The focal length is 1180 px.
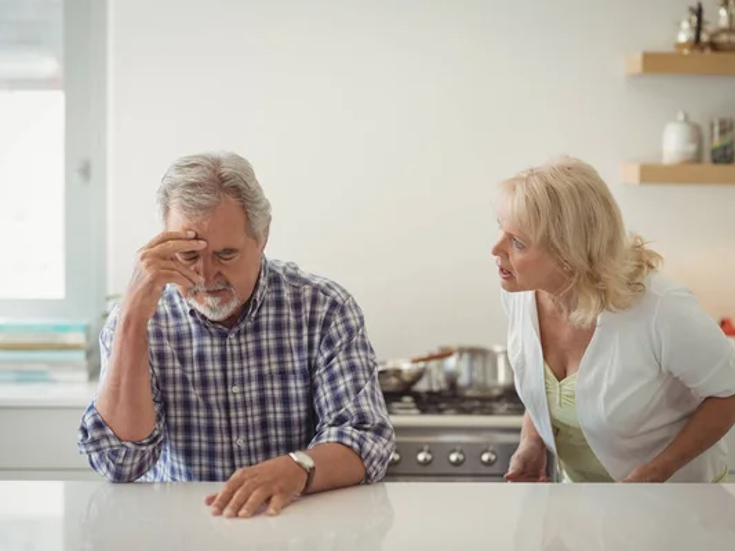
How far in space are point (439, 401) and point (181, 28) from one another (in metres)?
1.47

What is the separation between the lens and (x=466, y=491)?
2086 millimetres

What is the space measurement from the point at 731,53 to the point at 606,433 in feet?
5.76

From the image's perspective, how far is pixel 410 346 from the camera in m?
3.95

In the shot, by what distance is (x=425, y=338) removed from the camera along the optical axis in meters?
3.95

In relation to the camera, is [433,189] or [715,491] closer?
[715,491]

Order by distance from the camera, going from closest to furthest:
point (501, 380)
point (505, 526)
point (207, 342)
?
point (505, 526)
point (207, 342)
point (501, 380)

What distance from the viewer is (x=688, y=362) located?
7.90 ft

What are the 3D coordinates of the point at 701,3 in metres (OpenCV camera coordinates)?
(1.08, -0.88, 3.83)

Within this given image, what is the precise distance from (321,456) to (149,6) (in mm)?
2218

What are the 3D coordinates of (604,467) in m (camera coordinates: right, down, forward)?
(0.52, 0.42, 2.58)

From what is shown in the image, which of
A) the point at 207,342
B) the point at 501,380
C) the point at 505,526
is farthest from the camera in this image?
the point at 501,380

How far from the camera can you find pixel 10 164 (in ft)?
13.0

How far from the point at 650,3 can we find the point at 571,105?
42 cm

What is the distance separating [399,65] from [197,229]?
181 centimetres

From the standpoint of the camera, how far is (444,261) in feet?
12.9

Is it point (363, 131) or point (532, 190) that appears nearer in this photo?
point (532, 190)

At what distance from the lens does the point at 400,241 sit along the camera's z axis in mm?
3926

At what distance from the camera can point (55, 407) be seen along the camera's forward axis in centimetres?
343

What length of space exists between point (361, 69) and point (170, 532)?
2335mm

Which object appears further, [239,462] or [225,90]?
[225,90]

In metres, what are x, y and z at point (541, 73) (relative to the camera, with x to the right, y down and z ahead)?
(0.57, -0.66, 3.88)

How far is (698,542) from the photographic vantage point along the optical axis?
1.80 metres
